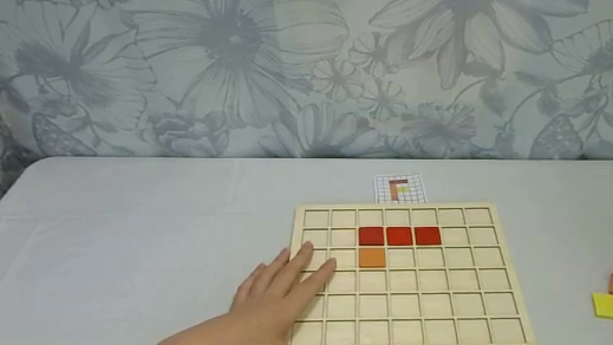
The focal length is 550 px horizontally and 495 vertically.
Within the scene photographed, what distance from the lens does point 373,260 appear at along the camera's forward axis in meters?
0.560

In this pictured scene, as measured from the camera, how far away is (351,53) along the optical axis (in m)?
0.601

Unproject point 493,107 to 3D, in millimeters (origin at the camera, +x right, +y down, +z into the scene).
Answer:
(220, -84, 626)

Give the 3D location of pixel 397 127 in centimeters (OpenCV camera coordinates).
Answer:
(11.2, -6.2, 67.2)

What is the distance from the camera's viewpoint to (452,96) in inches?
23.95

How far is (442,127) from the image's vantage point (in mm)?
648

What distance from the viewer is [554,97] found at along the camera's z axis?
1.936 ft

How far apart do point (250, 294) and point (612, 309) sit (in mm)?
330

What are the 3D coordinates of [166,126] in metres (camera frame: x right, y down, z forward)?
(-0.168, -0.063, 0.689)

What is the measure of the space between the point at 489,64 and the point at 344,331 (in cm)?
34.2

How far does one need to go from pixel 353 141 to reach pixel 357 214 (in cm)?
12.9

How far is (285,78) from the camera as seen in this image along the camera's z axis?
62.9cm

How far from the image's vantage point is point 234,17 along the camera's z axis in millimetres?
586

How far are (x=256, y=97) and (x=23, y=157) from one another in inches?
12.84

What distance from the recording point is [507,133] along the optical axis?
0.642 meters

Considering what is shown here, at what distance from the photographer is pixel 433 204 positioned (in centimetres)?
61.4

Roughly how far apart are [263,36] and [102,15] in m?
0.161
